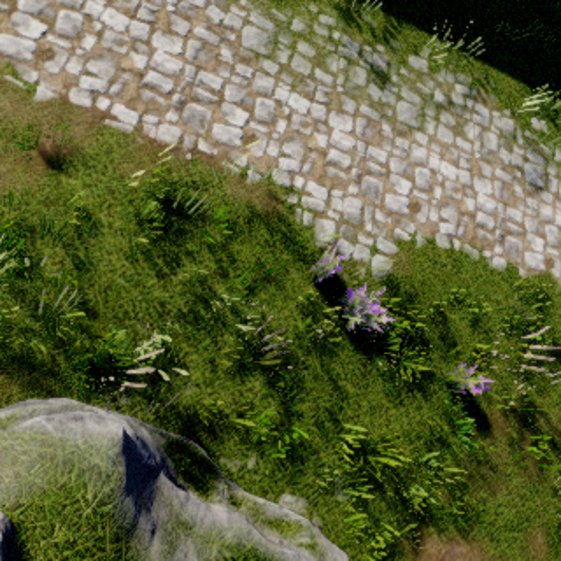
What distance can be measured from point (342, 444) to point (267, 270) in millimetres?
2350

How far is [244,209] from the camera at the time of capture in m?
7.46

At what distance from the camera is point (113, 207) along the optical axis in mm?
6802

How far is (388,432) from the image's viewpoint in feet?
25.2

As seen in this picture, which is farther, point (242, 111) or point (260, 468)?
point (242, 111)

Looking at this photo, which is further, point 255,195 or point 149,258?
point 255,195

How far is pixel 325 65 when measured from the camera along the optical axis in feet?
27.5

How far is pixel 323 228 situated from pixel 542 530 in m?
5.23

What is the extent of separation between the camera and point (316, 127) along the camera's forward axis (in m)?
8.14

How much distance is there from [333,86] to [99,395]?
5.39 metres

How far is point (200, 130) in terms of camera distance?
24.4 feet

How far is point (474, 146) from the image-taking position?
9.30m

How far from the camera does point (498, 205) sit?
9192mm

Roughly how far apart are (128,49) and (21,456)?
5.05 meters

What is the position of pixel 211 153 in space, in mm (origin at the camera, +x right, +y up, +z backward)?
(-911, 1747, -7449)

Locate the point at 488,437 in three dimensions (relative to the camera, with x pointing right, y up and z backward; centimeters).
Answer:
(299, -215, -826)

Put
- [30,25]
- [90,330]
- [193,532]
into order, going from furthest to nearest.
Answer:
[30,25]
[90,330]
[193,532]

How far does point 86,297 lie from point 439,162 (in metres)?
5.71

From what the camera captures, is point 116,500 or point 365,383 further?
point 365,383

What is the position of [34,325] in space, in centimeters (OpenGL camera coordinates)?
(-248, -39, -614)

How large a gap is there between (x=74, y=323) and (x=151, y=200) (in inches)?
62.8

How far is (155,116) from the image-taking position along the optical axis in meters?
7.25

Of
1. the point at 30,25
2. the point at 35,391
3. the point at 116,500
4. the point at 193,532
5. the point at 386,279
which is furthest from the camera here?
the point at 386,279
